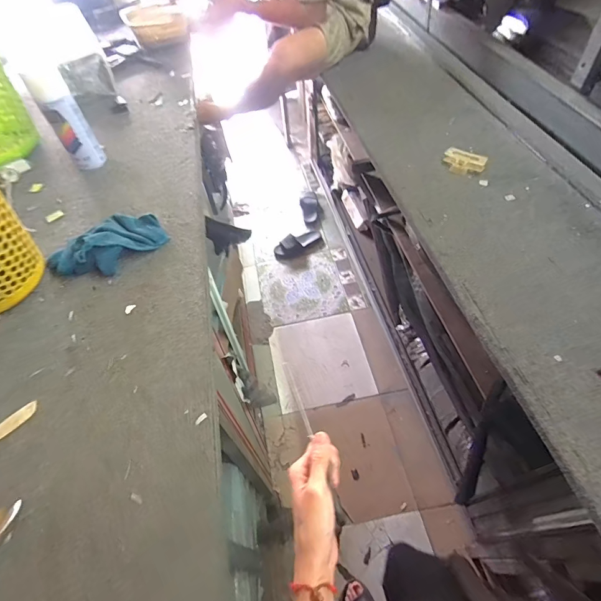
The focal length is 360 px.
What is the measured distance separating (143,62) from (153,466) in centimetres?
113.5

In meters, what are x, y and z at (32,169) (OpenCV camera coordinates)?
(-0.598, -0.292, 0.770)

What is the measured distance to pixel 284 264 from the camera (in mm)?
1879

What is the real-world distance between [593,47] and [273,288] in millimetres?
1375

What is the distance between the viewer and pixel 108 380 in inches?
18.98

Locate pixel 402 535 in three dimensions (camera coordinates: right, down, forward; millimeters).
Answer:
(323, 752, 1217)

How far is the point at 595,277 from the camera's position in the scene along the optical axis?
652mm

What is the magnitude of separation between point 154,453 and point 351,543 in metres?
1.04

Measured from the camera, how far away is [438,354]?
1323 mm

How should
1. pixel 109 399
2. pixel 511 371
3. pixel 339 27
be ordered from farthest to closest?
pixel 339 27
pixel 511 371
pixel 109 399

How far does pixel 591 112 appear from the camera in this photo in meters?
0.76

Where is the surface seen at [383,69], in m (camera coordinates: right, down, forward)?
(0.257, -0.719, 1.116)

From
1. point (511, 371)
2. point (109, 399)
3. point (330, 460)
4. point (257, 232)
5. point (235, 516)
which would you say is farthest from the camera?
point (257, 232)

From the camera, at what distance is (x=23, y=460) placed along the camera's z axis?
427 mm

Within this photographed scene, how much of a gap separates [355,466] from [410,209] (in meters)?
0.98

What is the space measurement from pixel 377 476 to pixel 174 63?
4.908ft

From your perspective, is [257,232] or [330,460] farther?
[257,232]

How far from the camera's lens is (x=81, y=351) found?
506 mm

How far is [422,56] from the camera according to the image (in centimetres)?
109.0

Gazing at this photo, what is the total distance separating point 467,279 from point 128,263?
0.58 m

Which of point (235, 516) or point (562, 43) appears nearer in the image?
point (235, 516)

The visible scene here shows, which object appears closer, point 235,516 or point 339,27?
point 235,516

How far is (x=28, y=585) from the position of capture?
0.36 metres
